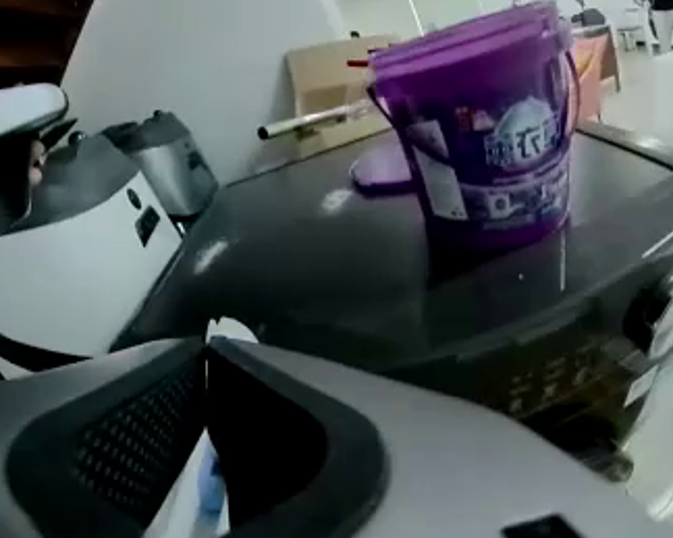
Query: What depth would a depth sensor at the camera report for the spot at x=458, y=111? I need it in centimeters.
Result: 20
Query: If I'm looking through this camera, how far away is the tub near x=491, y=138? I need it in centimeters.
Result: 21
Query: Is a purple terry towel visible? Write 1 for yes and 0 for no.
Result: 0
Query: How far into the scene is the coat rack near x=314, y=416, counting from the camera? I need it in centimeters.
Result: Not visible.
